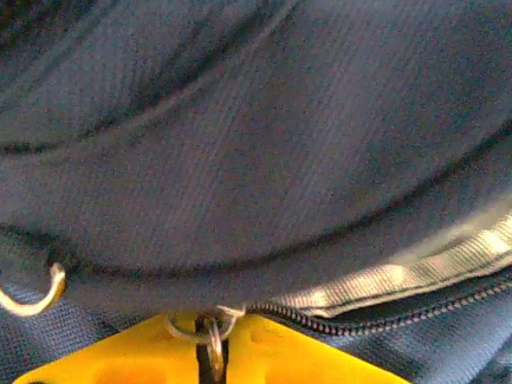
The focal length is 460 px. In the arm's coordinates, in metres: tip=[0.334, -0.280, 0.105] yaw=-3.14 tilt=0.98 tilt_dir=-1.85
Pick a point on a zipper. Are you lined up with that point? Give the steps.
Zipper: at (273, 311)
Spot straight below the gripper: (214, 338)
Gap right in the image ≈ 0.007 m
Gap up in the image ≈ 0.004 m
Image right, in the arm's axes = (cos(yaw), sin(yaw)) = (cos(-3.14), sin(-3.14)) = (-1.000, -0.002)
Image up, in the arm's axes = (-sin(yaw), cos(yaw)) = (0.002, -1.000)
Move = gap right × image right + gap up × image up = 0.007 × (-1.000, -0.002) + 0.004 × (0.002, -1.000) = (-0.007, -0.004) m
New position = tip + move = (0.334, -0.280) + (-0.007, -0.004) = (0.327, -0.284) m
Distance to move = √((-0.007)² + (-0.004)²) = 0.008 m
Lined up (within 0.02 m)? 0.008 < 0.02, so yes
